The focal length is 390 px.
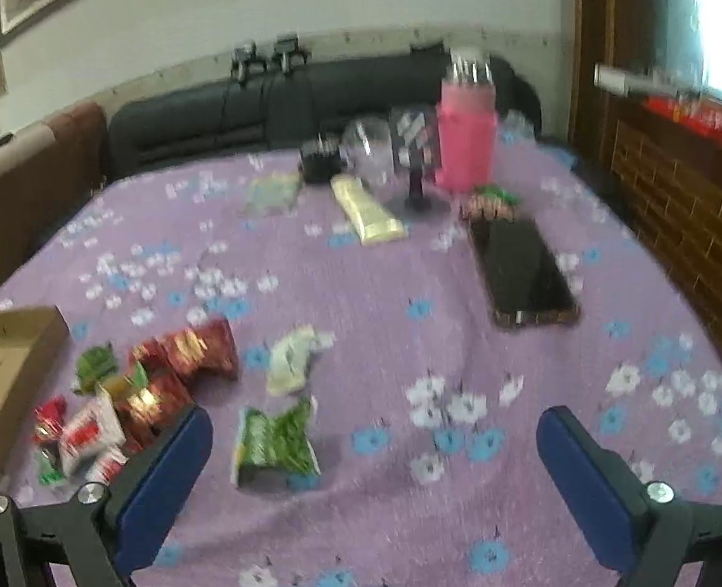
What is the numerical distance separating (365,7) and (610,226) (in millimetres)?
1478

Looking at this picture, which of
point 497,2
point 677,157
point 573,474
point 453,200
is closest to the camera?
point 573,474

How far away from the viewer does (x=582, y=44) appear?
112.0cm

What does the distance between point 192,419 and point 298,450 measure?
0.126 metres

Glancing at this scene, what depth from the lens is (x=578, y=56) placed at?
115.7cm

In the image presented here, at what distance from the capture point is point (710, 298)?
637 millimetres

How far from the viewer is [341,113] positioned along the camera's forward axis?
1363 millimetres

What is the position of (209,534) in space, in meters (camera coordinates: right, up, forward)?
(-0.091, -0.142, 0.186)

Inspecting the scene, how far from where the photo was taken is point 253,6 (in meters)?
1.292

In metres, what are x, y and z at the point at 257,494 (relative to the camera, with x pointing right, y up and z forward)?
(-0.064, -0.121, 0.208)

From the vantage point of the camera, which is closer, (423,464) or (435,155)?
(423,464)

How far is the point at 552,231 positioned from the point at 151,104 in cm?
167.6

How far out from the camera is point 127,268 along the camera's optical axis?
42.7cm

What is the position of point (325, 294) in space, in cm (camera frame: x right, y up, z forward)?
(-3.2, -0.1, 35.4)

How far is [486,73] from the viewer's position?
15.75 inches

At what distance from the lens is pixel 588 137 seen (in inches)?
51.92

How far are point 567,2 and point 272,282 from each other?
1846 mm

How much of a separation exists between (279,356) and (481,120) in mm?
355

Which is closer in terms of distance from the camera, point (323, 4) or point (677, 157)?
point (677, 157)

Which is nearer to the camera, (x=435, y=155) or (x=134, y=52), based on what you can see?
(x=435, y=155)

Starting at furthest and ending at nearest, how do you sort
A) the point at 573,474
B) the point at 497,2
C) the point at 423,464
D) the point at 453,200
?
the point at 497,2 → the point at 453,200 → the point at 423,464 → the point at 573,474

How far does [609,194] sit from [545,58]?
2.822 ft

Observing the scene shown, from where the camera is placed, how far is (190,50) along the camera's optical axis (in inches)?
54.87
